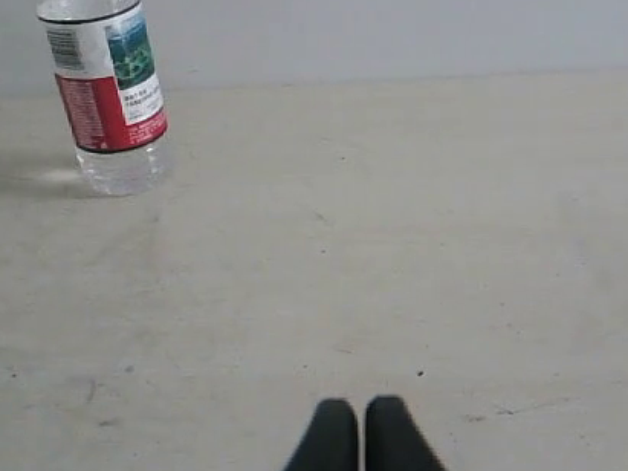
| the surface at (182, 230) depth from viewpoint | 50.3 cm |
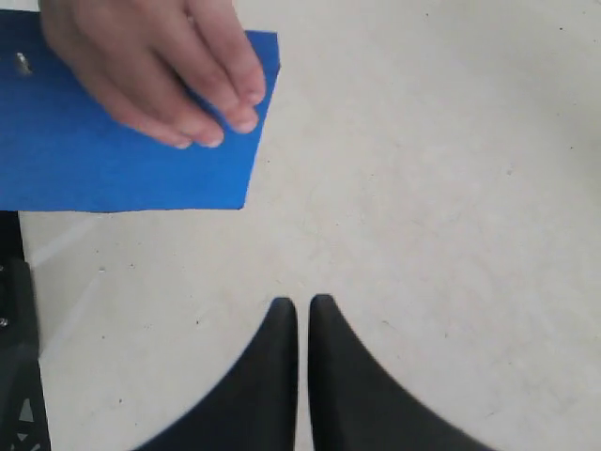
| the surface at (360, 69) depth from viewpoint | 56.9 cm |
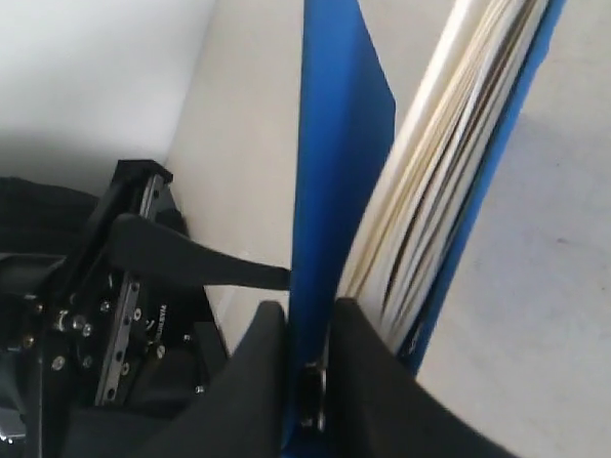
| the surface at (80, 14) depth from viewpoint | 73.3 cm |
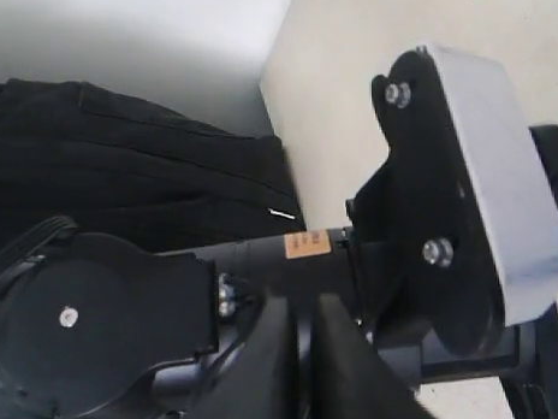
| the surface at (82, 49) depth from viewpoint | 79.2 cm |
